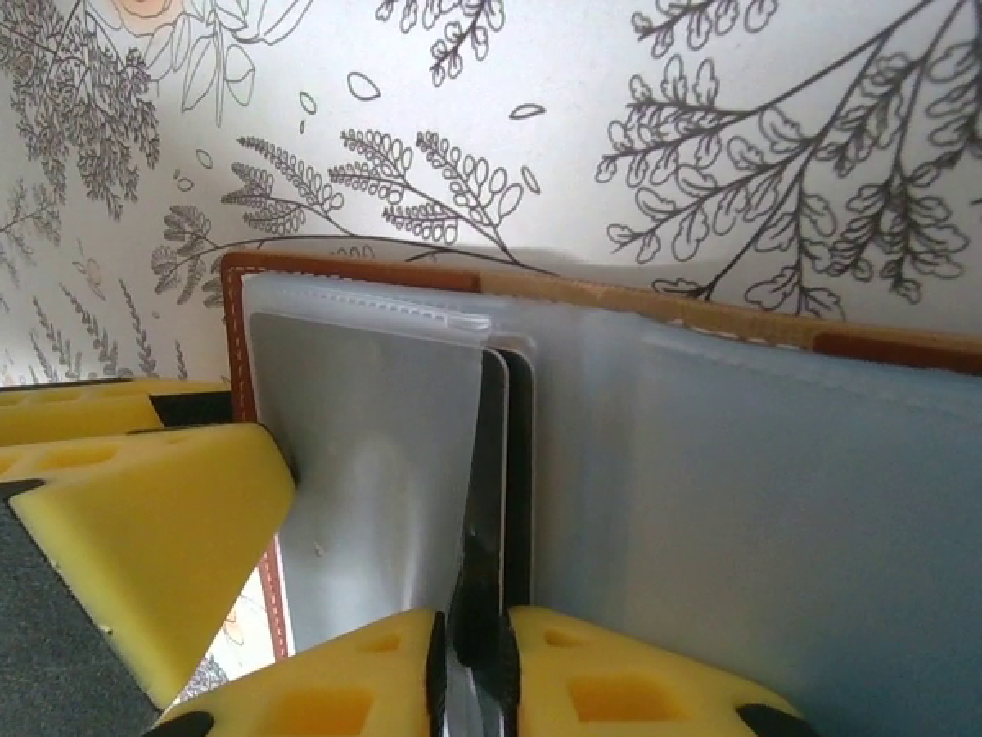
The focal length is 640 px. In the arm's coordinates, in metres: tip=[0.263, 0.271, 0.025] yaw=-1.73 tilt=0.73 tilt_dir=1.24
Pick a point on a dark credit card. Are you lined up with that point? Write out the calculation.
Dark credit card: at (491, 492)
Where the gripper would land if it went straight down: (471, 636)
Gap right in the image ~ 0.005 m
Gap up in the image ~ 0.025 m
Image right, in the arm's axes = (cos(yaw), sin(yaw)) = (cos(-1.73), sin(-1.73)) = (-0.159, -0.987)
Image up, in the arm's axes = (-sin(yaw), cos(yaw)) = (0.987, -0.159)
Move = gap right * image right + gap up * image up = 0.005 * (-0.159, -0.987) + 0.025 * (0.987, -0.159) = (0.024, -0.009) m
New position = tip + move = (0.263, 0.271) + (0.024, -0.009) = (0.287, 0.262) m
Length of the move = sqrt(0.024**2 + (-0.009)**2) = 0.026 m
Lined up (within 0.02 m)? 0.026 >= 0.02, so no
